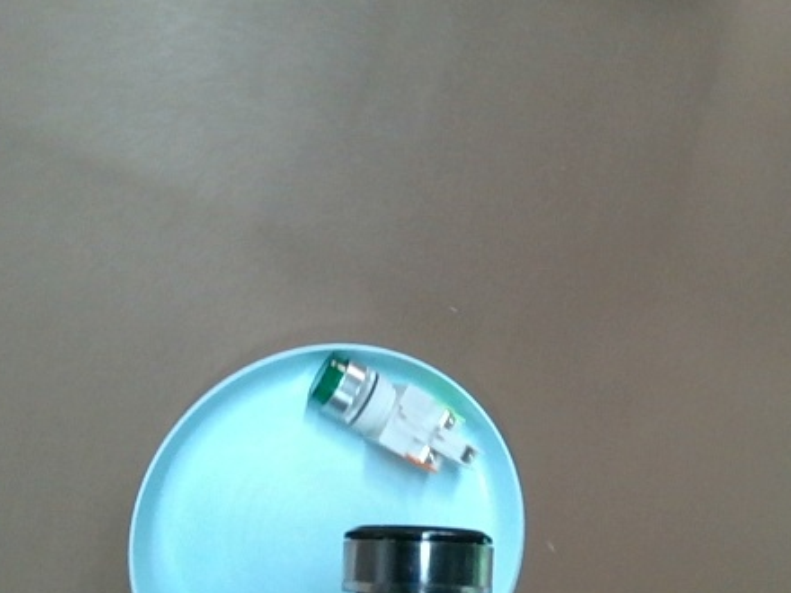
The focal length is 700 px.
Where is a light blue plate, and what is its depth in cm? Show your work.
Location: (259, 482)
Opposite edges: (130, 548), (515, 466)
Apparent size = sqrt((515 - 130)**2 + (548 - 466)**2) = 394 px
True size ~ 18.0 cm
Distance = focal length * true size / apparent size = 700 * 18.0 / 394 = 32.0 cm
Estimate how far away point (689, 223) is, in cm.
39.5
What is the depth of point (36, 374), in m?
0.293
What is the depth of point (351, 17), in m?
0.325
